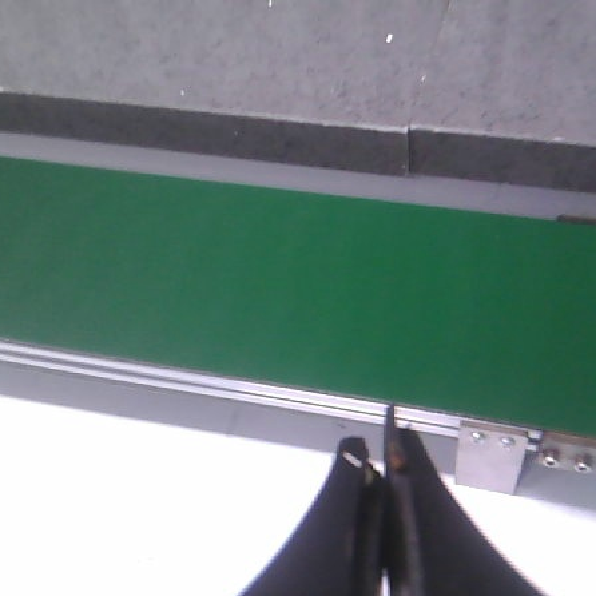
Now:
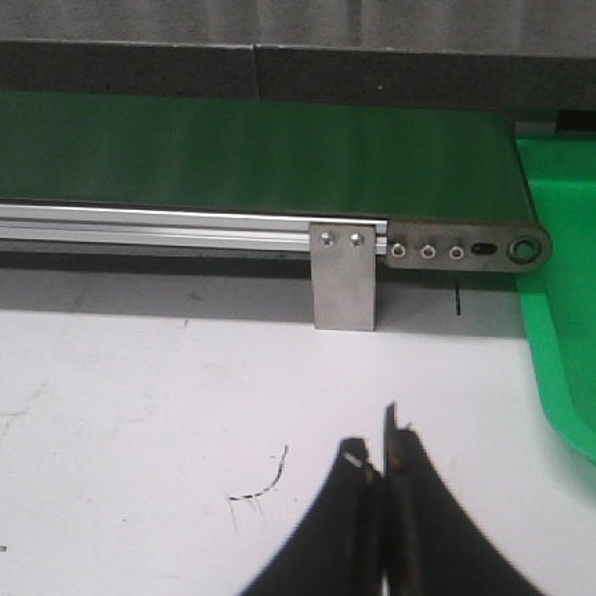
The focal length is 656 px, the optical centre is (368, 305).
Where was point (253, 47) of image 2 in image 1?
[407, 130]
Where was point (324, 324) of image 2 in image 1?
[463, 482]
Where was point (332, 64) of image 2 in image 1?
[490, 149]
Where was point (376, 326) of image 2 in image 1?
[516, 491]
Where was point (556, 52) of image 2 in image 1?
out of view
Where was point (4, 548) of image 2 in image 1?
out of view
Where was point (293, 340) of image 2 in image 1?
hidden
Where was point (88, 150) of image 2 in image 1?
[245, 284]
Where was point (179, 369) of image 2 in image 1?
hidden
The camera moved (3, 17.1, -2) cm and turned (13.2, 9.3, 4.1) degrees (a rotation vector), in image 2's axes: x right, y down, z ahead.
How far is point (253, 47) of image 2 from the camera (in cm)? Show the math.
In image 1: (407, 130)
Lens distortion: small
Corrected for the turn = (407, 130) rotated by (-13.2, -9.3, -4.1) degrees = (293, 286)
Shift in y = 286 - 47 = 239 px
Pixels from centre = 286 - 305 = -19 px
Depth = (focal length * move down - pixels from centre * move ahead) / shift = (656 * 17.1 - (-19) * (-2)) / 239 = (11217.6 - 38) / 239 = 11179.6 / 239 = 46.8 cm
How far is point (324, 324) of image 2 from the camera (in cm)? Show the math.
In image 1: (463, 482)
Lens distortion: small
Corrected for the turn = (463, 482) rotated by (-13.2, -9.3, -4.1) degrees = (378, 651)
Shift in y = 651 - 324 = 327 px
Pixels from centre = 651 - 305 = 346 px
Depth = (focal length * move down - pixels from centre * move ahead) / shift = (656 * 17.1 - 346 * (-2)) / 327 = (11217.6 - (-692)) / 327 = 11909.6 / 327 = 36.4 cm
